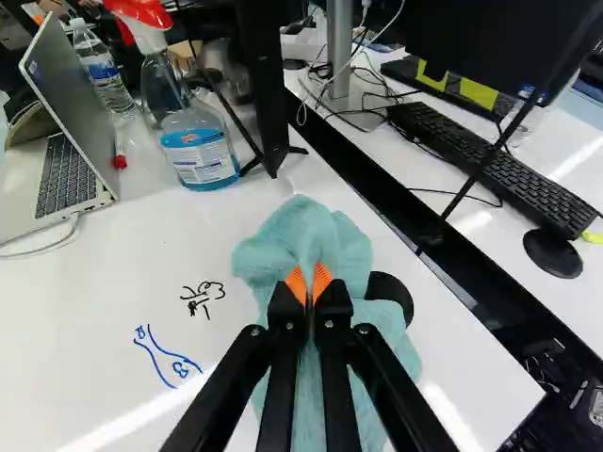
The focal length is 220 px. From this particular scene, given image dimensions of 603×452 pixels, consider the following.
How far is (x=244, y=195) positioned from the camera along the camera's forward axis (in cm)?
42.4

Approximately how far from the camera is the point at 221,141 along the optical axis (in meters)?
0.368

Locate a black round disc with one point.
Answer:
[393,293]

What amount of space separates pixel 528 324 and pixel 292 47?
936 mm

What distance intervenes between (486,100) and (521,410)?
50.1 centimetres

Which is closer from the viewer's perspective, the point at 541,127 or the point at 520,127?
the point at 520,127

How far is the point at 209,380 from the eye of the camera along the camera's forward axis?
99 mm

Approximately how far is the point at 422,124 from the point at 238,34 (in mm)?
420

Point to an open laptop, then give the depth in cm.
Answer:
(72,166), 44.5 cm

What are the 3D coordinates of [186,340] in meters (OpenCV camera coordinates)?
(-0.156, 0.134, 0.282)

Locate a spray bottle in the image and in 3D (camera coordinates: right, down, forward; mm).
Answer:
[197, 142], at (-175, -142, 349)

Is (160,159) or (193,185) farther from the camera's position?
(160,159)

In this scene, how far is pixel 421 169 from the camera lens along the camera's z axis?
455 millimetres

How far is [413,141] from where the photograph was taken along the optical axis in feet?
1.642

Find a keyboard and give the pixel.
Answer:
(490, 166)

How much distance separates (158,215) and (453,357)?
19.40 inches

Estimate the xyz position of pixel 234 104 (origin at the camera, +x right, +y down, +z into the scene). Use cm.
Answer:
(-13.7, -23.4, 40.5)

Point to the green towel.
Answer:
(301, 231)

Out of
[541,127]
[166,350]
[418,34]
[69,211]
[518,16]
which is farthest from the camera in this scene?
[541,127]

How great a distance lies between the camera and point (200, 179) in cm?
40.2

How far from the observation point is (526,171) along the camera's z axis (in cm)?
42.1

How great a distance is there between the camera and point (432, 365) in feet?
0.876
